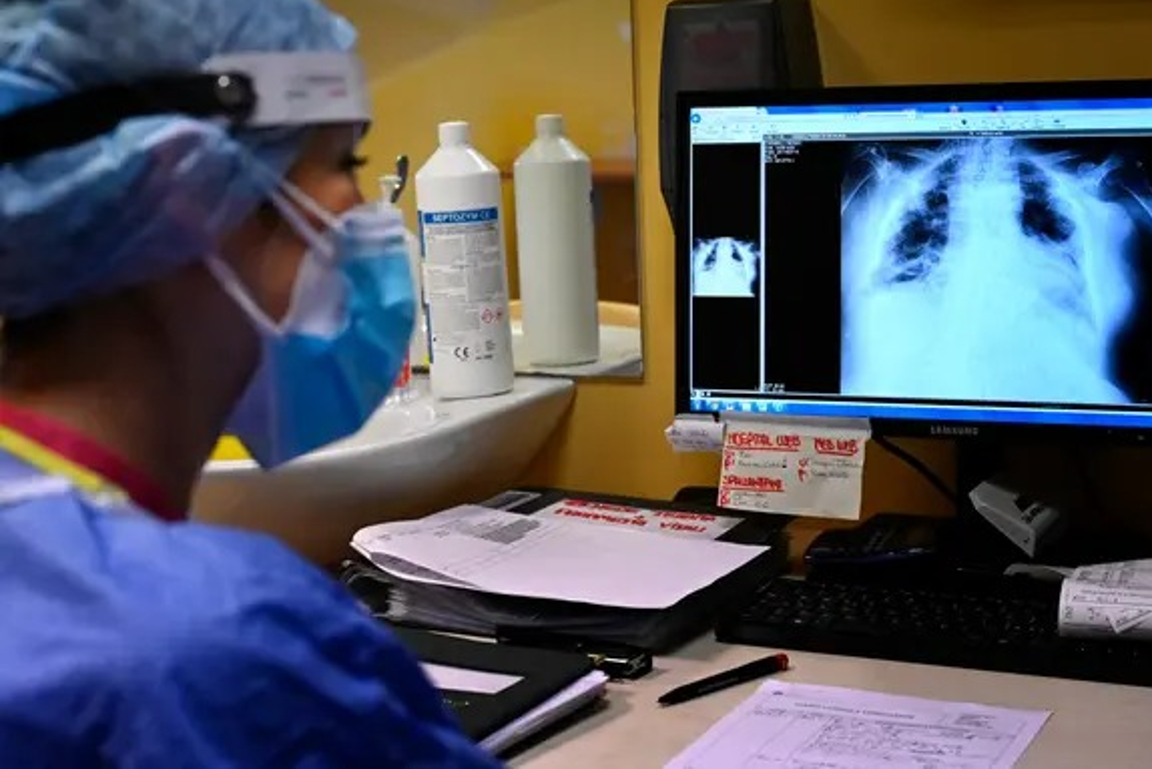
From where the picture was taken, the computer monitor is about 2.09 m away.
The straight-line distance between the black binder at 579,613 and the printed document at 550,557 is 0.10 m.
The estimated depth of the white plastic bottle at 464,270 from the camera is 2.27 m.
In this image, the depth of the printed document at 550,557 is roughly 2.07 m.
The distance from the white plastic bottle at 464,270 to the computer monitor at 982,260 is 0.45 m.
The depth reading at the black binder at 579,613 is 1.98 m.
